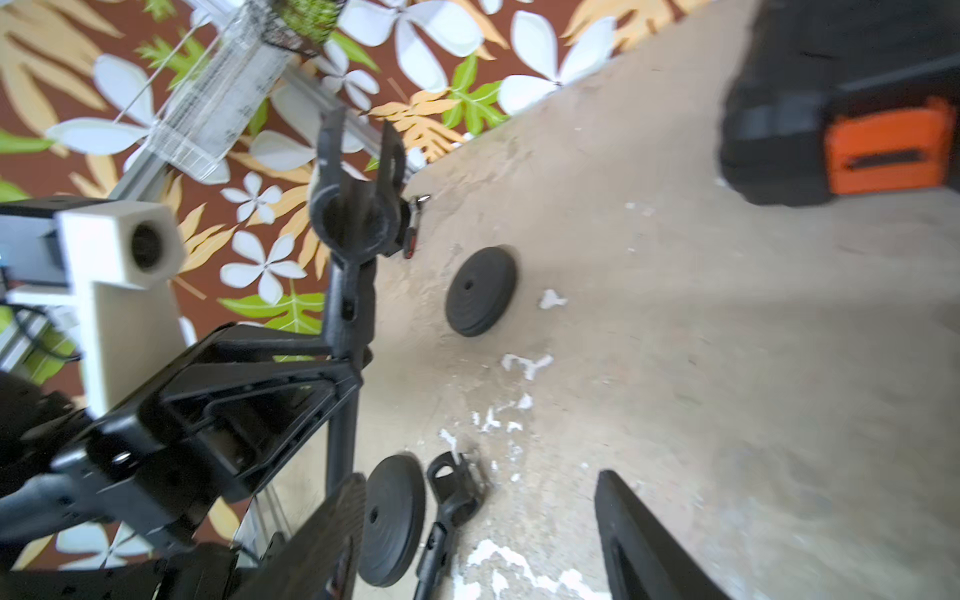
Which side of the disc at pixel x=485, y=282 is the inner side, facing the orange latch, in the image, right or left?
right
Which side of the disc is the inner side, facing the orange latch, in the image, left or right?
right
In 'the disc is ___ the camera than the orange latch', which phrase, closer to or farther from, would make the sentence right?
farther from
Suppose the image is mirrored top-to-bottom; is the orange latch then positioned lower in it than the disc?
yes
